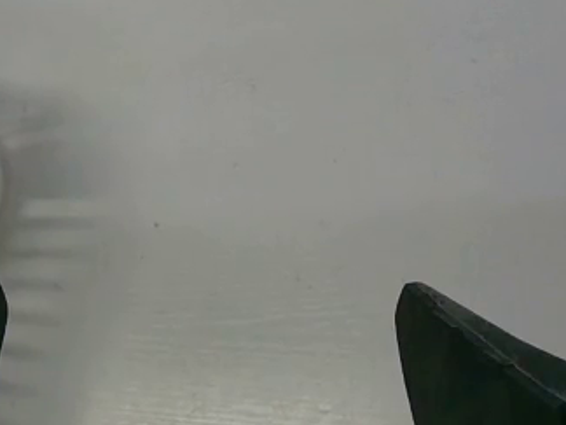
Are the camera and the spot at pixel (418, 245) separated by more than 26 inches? Nope.
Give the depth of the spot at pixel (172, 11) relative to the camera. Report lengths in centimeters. 50.9 centimeters.
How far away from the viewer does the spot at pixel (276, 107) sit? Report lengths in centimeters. 44.9 centimeters.
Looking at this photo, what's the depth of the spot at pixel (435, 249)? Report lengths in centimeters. 38.3 centimeters.
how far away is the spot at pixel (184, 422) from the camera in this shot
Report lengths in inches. 14.9 inches.
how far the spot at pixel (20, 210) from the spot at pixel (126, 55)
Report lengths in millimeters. 139 millimeters.
